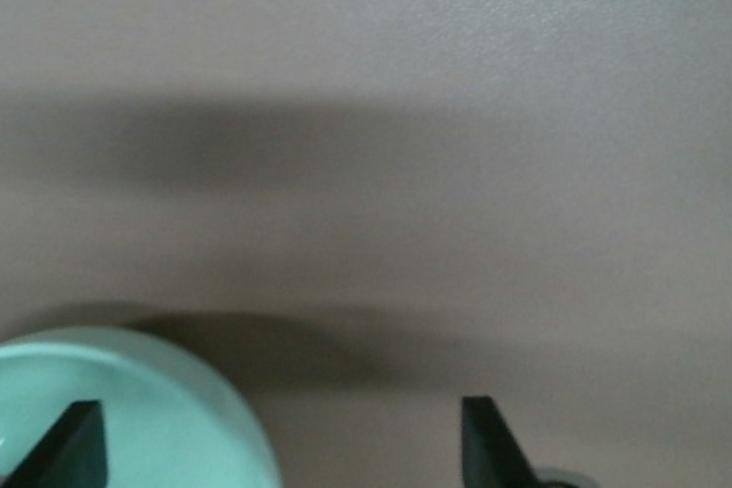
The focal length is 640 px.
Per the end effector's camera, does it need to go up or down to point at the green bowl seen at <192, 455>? down
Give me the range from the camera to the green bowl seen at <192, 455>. roughly 22.3 cm
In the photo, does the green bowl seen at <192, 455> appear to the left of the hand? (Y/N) Y
